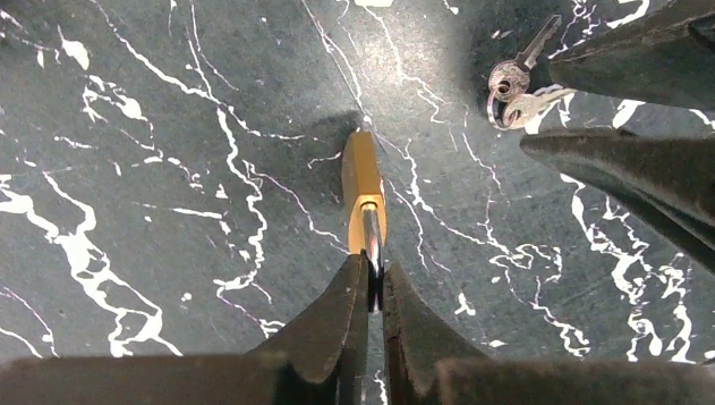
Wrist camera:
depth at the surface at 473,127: 0.186 meters
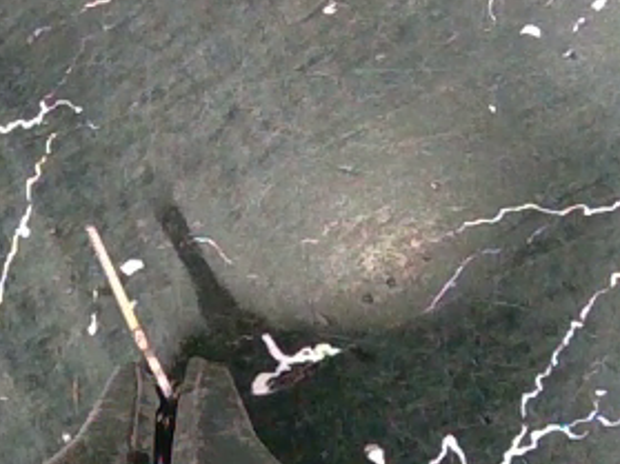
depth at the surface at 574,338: 0.137 meters
